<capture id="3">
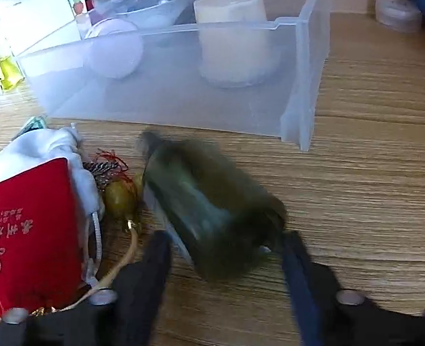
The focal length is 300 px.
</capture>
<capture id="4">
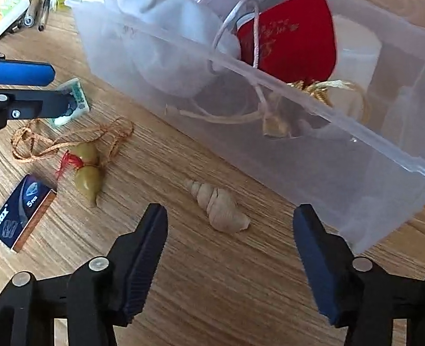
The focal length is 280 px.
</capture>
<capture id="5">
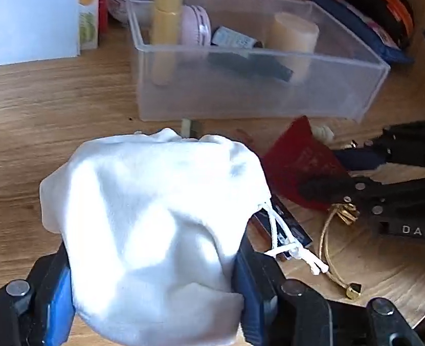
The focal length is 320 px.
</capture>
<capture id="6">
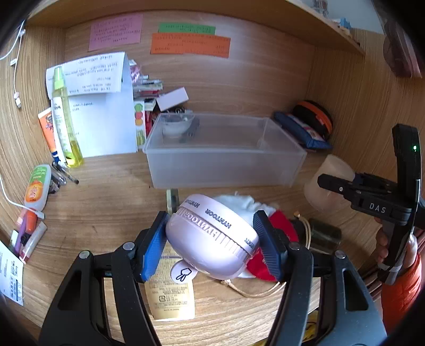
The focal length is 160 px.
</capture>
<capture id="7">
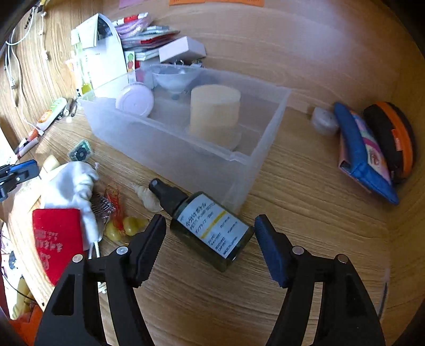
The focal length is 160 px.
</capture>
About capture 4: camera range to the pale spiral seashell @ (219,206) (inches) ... 5
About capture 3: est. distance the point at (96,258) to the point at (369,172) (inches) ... 6
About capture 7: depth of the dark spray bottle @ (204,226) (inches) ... 4
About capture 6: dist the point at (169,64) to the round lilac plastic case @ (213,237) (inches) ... 17
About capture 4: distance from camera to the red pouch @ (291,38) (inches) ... 5
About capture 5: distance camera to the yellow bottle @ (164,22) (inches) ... 9
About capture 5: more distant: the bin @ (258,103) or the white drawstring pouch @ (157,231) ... bin
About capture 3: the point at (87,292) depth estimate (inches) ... 5
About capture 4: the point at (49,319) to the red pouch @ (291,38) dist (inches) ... 6
